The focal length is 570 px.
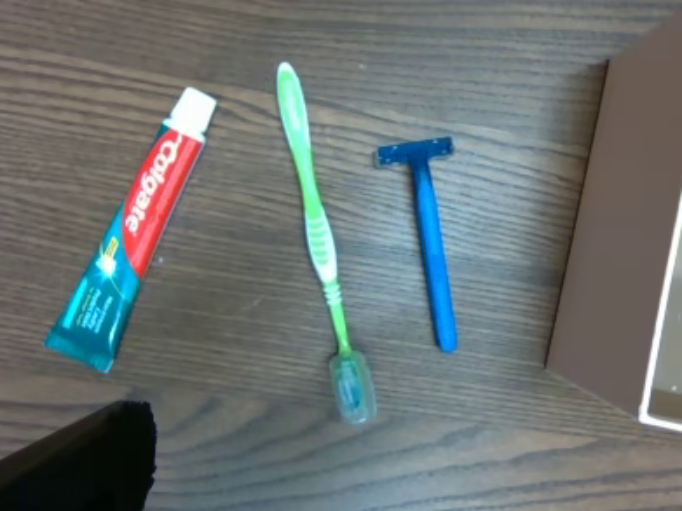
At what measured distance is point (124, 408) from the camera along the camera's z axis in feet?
0.308

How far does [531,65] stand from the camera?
30.7 centimetres

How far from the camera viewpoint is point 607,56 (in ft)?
1.008

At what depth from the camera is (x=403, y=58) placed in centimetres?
30.7

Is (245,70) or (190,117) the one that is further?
(245,70)

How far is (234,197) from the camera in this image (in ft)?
1.001

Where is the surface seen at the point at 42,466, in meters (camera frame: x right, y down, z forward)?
(-0.036, 0.026, 0.076)

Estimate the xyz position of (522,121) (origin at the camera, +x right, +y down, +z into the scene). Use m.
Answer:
(0.102, -0.076, 0.307)

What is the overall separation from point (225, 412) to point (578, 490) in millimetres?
197

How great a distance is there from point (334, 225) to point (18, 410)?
17.9cm

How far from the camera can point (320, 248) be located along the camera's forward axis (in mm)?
293

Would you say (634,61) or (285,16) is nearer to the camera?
(634,61)

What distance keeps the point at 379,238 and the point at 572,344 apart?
0.115 meters

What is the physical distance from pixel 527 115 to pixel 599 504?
8.80 inches

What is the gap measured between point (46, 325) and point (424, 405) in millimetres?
196

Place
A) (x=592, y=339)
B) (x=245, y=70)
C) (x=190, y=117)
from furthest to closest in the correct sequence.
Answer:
(x=245, y=70), (x=190, y=117), (x=592, y=339)

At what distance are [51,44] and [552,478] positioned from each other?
35.1 centimetres

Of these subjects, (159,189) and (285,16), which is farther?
(285,16)

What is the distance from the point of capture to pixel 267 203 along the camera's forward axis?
0.305 m

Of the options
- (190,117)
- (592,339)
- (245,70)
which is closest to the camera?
(592,339)

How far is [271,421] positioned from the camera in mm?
305

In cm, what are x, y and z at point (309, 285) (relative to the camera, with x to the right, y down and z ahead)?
(-1.5, 1.5, 30.5)

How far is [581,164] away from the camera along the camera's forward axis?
30.7 cm
